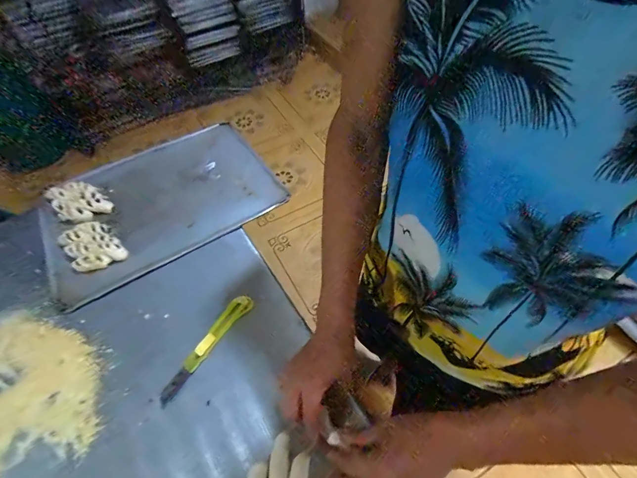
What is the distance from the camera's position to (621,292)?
0.768ft

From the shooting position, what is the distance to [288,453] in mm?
412

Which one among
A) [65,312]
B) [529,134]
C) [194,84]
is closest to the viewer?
[529,134]

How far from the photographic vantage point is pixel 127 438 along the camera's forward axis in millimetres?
439

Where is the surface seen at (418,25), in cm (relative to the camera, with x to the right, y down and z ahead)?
(7.4, -15.8, 24.1)

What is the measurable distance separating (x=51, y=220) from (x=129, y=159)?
0.636 ft

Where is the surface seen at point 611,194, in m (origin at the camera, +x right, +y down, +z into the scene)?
(0.179, -0.027, 0.199)

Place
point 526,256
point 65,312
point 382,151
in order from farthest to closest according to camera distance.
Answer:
point 65,312 → point 382,151 → point 526,256

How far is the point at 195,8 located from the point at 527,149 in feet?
5.930

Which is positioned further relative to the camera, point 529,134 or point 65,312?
point 65,312

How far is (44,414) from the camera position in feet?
1.499

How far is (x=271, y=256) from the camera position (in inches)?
57.81

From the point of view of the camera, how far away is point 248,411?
537mm

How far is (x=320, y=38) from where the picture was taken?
6.806 ft

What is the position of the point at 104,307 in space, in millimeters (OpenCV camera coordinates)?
(-351, 113, 535)

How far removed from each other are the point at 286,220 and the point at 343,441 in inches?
46.50

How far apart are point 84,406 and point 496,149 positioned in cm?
59.6

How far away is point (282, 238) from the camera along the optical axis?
1.506 meters

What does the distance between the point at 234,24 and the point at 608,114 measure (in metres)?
2.012

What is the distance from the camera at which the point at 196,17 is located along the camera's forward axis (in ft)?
4.968

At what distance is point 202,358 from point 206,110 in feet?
5.486

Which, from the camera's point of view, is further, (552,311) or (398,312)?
(398,312)
